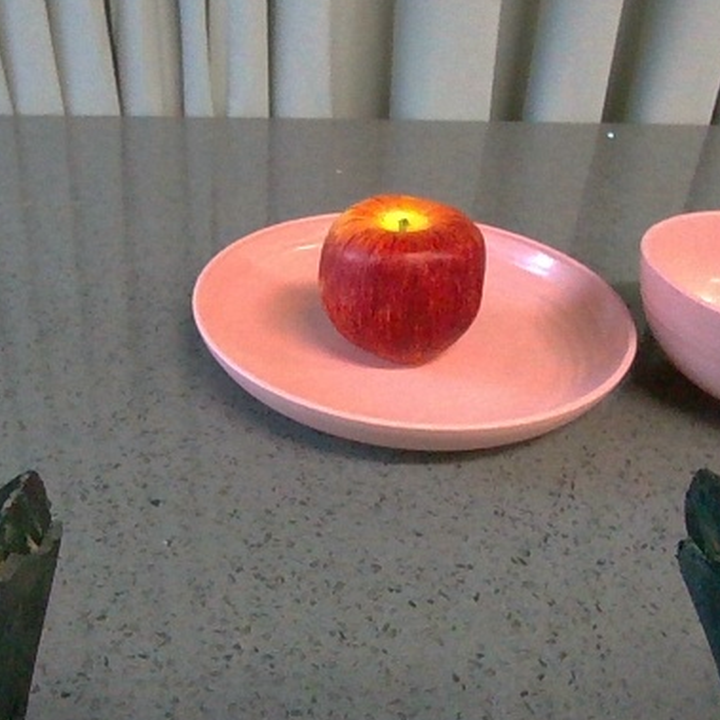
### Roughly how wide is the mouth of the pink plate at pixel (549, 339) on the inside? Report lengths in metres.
0.183

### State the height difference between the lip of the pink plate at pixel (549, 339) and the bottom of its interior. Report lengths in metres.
0.024

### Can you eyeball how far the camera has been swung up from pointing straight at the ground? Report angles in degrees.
58

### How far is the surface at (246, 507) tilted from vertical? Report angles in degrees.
90

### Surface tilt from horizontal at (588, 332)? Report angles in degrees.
44

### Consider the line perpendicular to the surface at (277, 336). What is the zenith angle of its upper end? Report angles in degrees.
7

